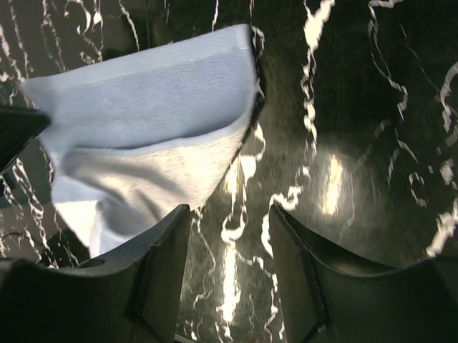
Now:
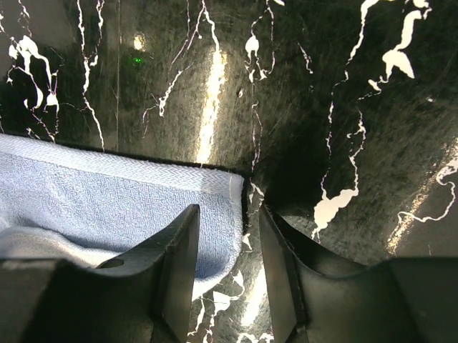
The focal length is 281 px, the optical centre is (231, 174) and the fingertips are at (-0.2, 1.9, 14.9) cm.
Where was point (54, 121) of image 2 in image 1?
[100, 37]
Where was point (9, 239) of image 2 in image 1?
[71, 162]
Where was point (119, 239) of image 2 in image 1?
[158, 132]
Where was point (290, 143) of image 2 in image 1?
out of view
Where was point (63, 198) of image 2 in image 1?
[113, 110]
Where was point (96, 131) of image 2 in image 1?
[131, 32]
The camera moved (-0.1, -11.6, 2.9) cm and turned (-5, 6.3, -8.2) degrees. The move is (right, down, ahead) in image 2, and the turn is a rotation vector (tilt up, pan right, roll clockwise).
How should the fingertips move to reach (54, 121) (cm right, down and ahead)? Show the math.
Match in image 1: (100, 37)
Lens distortion: small
Without the rotation = (100, 37) rotated by (5, -6.3, 8.2) degrees = (78, -26)
Shift in y = -26 - 121 = -147 px
Pixels from centre = -26 - 174 = -200 px
Depth = (focal length * move down - pixels from centre * move ahead) / shift = (281 * (-11.6) - (-200) * 2.9) / (-147) = (-3259.6 - (-580)) / (-147) = -2679.6 / (-147) = 18.2 cm
Right of the camera ≈ -11.6 cm
Down from the camera ≈ -3.5 cm
From the fingertips = (right, down, depth) - fingertips = (-11.6, -3.5, 18.2) - (-0.2, 1.9, 14.9) = (-11.4, -5.4, 3.3) cm
Between the fingers? no
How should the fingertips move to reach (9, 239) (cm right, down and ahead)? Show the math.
Match in image 1: (71, 162)
Lens distortion: small
Without the rotation = (71, 162) rotated by (5, -6.3, 8.2) degrees = (31, 108)
Shift in y = 108 - 239 = -131 px
Pixels from centre = 108 - 174 = -66 px
Depth = (focal length * move down - pixels from centre * move ahead) / shift = (281 * (-11.6) - (-66) * 2.9) / (-131) = (-3259.6 - (-191.4)) / (-131) = -3068.2 / (-131) = 23.4 cm
Right of the camera ≈ -18.8 cm
Down from the camera ≈ 5.5 cm
From the fingertips = (right, down, depth) - fingertips = (-18.8, 5.5, 23.4) - (-0.2, 1.9, 14.9) = (-18.6, 3.6, 8.5) cm
Between the fingers? no
